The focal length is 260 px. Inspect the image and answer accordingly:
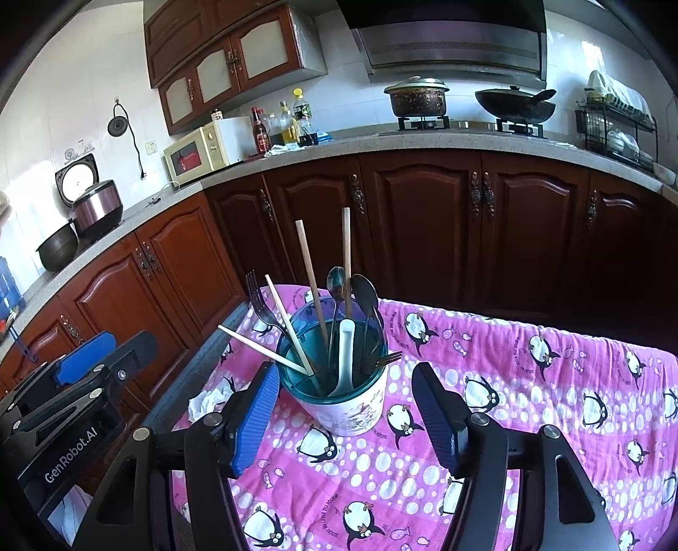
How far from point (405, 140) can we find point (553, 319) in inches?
35.39

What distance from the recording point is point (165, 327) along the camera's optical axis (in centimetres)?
97.1

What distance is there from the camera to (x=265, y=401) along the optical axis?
10.2cm

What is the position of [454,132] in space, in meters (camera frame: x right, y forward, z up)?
(0.335, 0.606, 0.502)

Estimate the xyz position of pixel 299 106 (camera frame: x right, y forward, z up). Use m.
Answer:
(-0.174, 0.854, 0.812)

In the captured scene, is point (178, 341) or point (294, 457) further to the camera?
point (178, 341)

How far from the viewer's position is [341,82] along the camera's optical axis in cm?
100.6

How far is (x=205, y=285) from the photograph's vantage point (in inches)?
46.21

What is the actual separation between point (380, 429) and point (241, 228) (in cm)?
110.7

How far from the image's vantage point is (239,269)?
133.7cm

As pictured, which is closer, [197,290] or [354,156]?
[354,156]

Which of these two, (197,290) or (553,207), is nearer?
(553,207)

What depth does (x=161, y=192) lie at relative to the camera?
48.91 inches

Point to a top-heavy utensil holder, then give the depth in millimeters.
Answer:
[347, 416], 250 millimeters

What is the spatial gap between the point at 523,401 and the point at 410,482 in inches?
7.22

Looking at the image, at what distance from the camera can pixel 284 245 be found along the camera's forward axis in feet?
3.649

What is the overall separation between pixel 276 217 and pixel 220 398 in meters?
0.852

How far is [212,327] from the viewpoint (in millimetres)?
1252
